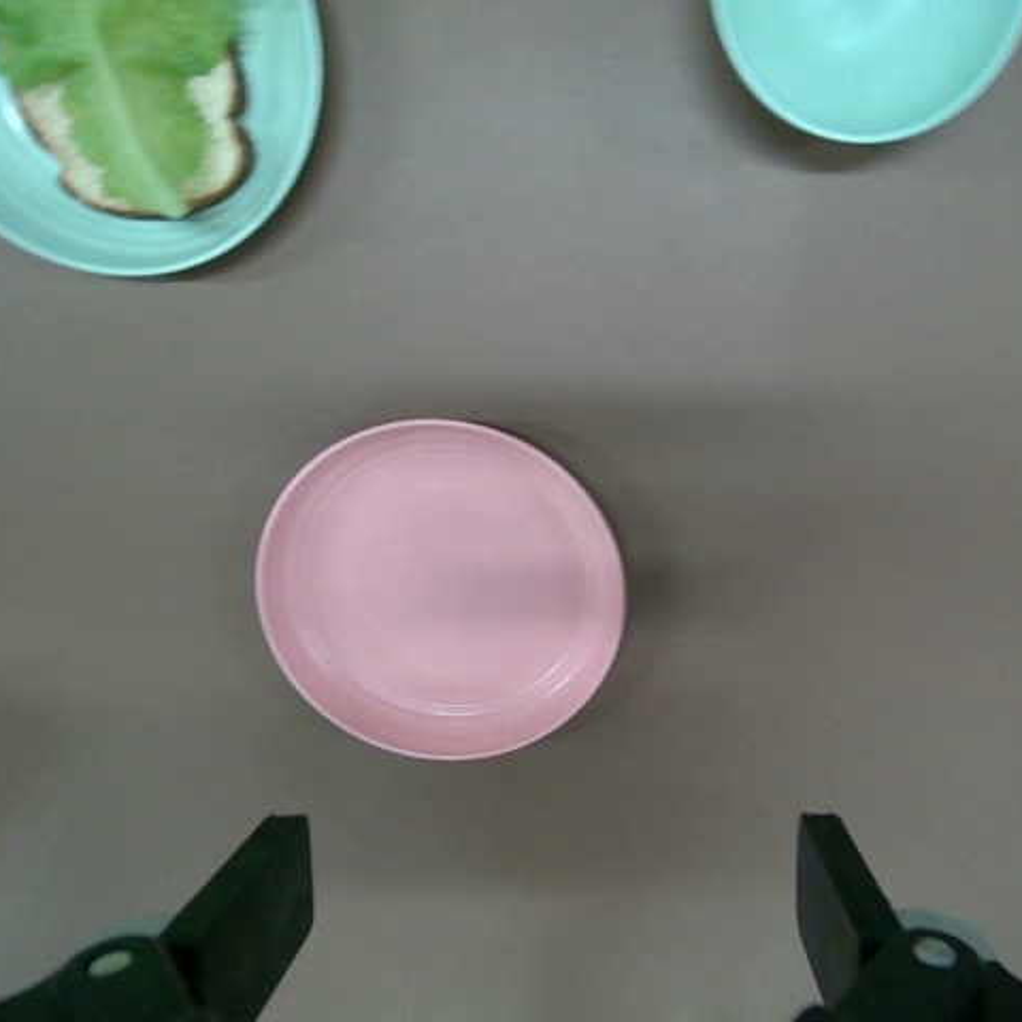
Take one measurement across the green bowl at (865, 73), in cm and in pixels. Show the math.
Real size ≈ 11.1 cm
Edges: (737, 72), (999, 72)
Size in pixels = 999 - 737 = 262 px
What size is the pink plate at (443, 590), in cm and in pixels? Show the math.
Real size ≈ 19.8 cm
Edges: (256, 589), (622, 589)
Size in pixels = 622 - 256 = 366 px
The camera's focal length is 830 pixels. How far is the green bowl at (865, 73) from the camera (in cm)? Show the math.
Depth = focal length · real size / size in pixels = 830 · 11.1 / 262 = 35.2 cm
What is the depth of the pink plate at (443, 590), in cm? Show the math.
Depth = focal length · real size / size in pixels = 830 · 19.8 / 366 = 44.9 cm
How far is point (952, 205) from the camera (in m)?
0.41
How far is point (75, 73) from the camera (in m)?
0.36
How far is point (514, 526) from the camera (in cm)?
45.6
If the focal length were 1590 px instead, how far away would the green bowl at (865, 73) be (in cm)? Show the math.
Depth = focal length · real size / size in pixels = 1590 · 11.1 / 262 = 67.4 cm
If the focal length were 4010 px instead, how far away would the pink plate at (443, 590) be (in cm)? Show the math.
Depth = focal length · real size / size in pixels = 4010 · 19.8 / 366 = 216.9 cm
